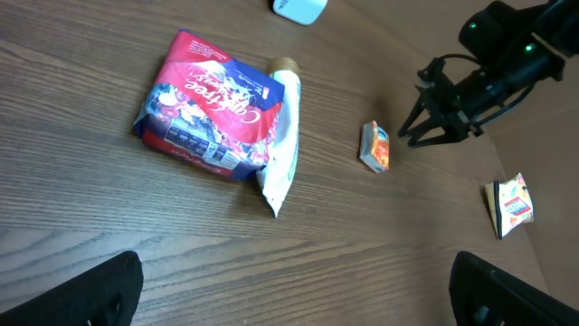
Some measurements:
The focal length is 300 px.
- fingertip approach distance the red-and-purple packet at column 210, row 113 (centimeters): 21.1
- lateral gap from the fingertips to the red-and-purple packet at column 210, row 113 (centimeters; count right as positive): -7.9
- the white tube at column 276, row 175 sideways correction (centimeters; use signs: + is right): -1.6
- TCP approach offset of the white tube at column 276, row 175 (centimeters): 21.7
